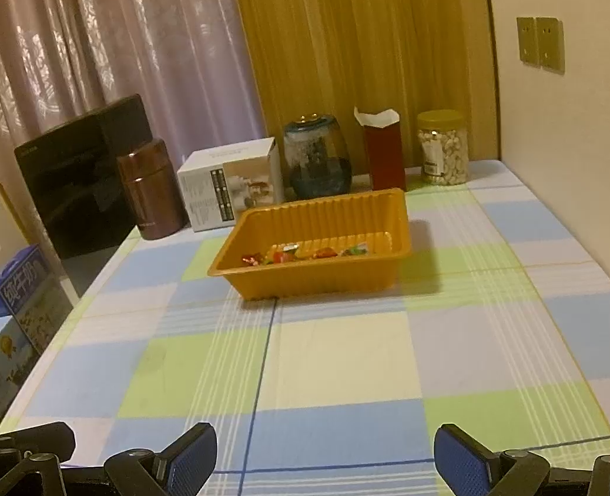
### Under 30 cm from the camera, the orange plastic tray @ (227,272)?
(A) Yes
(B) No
B

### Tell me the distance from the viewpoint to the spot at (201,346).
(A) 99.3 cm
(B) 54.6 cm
B

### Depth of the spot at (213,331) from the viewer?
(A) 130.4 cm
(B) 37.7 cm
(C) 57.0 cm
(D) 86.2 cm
C

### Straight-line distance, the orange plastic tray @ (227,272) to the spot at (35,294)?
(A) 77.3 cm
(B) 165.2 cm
A

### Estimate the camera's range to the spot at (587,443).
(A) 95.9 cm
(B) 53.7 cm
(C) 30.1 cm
C

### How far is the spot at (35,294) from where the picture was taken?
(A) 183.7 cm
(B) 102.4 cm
B

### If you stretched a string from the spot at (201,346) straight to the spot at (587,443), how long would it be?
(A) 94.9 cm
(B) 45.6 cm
B

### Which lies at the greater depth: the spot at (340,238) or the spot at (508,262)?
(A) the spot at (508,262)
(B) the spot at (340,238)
B

